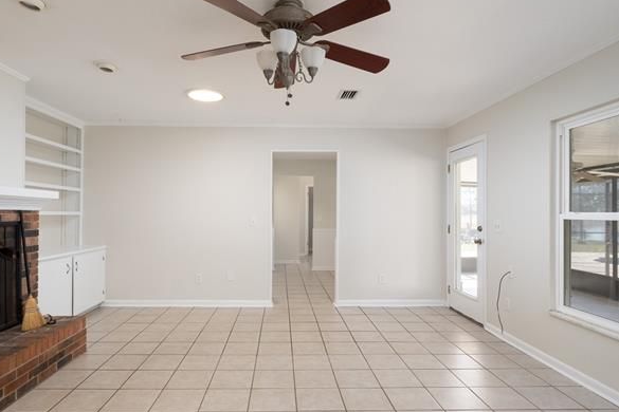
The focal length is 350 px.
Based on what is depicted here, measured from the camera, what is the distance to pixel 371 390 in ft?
8.13

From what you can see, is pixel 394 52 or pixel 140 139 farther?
pixel 140 139

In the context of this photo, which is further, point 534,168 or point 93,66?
point 534,168

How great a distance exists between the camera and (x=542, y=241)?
3.08 m

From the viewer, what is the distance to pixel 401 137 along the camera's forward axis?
475cm

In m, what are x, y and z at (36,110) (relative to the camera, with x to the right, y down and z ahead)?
(-2.87, -1.01, 3.46)

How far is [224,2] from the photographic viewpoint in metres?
1.41

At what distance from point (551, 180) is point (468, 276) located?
5.61 ft

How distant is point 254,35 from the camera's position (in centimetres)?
215

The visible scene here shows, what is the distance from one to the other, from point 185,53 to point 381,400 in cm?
275

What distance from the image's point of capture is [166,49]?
236cm

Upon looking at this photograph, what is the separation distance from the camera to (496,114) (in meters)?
3.69

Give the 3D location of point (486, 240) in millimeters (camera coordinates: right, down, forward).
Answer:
(1860, 363, 3828)

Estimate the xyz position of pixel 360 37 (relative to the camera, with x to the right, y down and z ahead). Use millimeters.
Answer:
(316, -1079, 2246)

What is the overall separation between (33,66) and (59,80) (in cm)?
33

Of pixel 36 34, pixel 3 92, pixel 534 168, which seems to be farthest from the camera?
pixel 534 168

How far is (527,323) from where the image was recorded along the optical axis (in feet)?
10.6

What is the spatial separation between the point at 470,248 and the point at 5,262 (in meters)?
4.59

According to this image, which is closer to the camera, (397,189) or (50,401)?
(50,401)

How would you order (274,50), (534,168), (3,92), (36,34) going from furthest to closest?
(534,168), (3,92), (36,34), (274,50)

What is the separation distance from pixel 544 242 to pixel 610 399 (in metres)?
1.16

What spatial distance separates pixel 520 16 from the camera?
208 centimetres

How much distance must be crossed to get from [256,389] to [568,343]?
2394 mm
